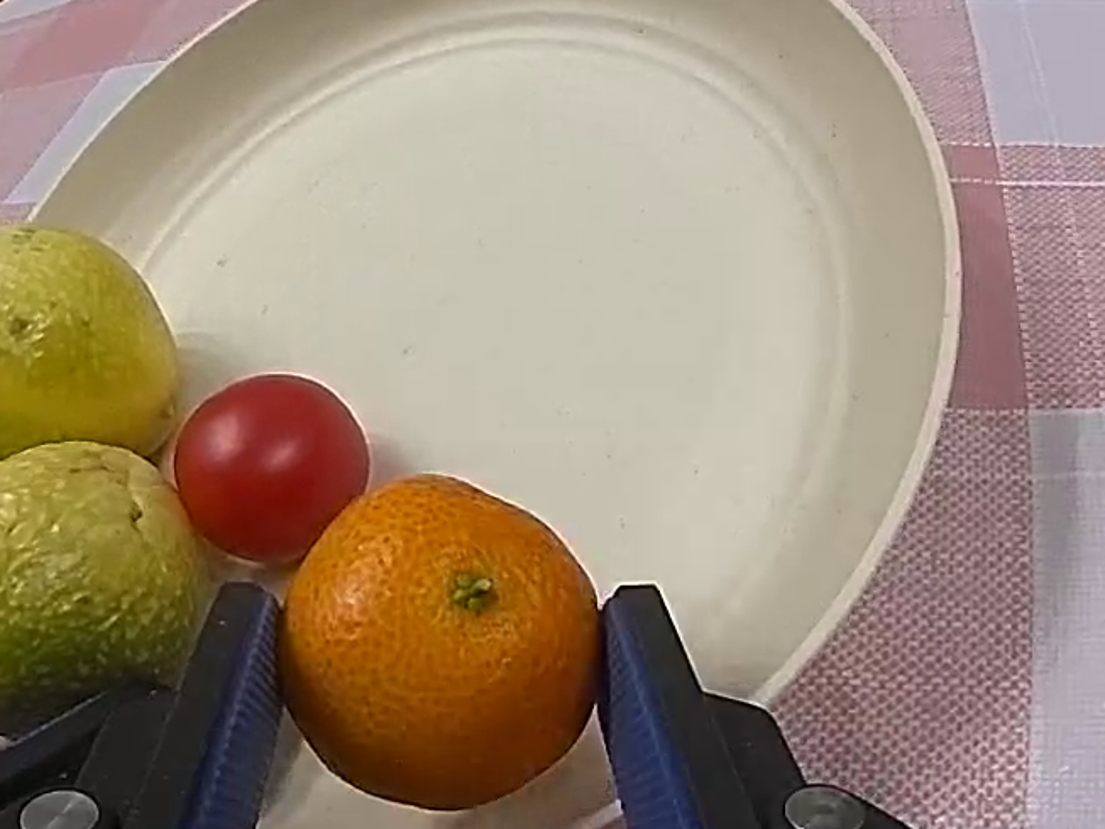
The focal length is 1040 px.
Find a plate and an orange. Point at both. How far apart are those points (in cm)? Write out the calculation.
Plate: at (591, 200), depth ≈ 21.1 cm
Orange: at (440, 620), depth ≈ 11.0 cm
Offset in the image plane ≈ 6.9 cm
Depth offset = 21.1 - 11.0 = 10.1 cm
Straight-line distance = √(offset in the image plane² + depth offset²) = √(6.9² + 10.1²) = 12.2 cm
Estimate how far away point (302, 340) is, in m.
0.22
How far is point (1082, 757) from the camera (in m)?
0.12
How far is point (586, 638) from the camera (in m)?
0.12
